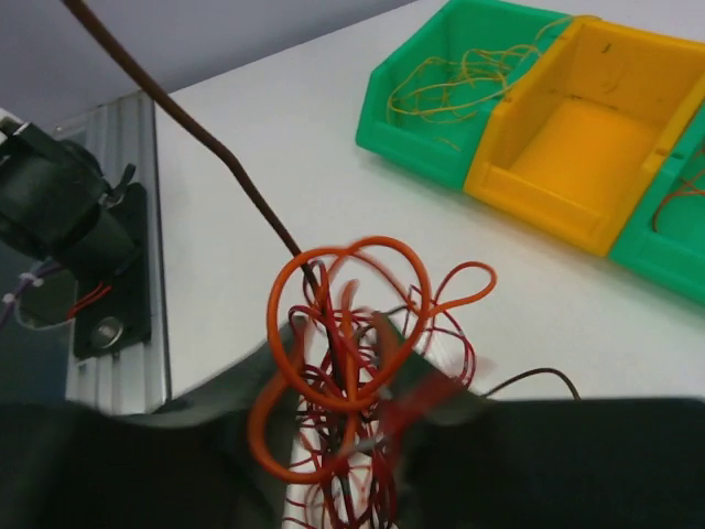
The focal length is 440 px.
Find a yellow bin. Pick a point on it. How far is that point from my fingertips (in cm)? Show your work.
Where the fingertips would meet: at (339, 323), depth ≈ 14.9 cm
Yellow bin: at (576, 142), depth ≈ 39.5 cm
Forward = object depth − fingertip depth = 39.5 − 14.9 = 24.6 cm
Right of the fingertips ≈ 20.8 cm
Down from the fingertips ≈ -13.3 cm
Total distance = √(forward² + right² + down²) = √(24.6² + 20.8² + (-13.3)²) = 34.9 cm
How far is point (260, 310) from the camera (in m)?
0.376
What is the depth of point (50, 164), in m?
0.317
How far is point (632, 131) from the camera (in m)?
0.388
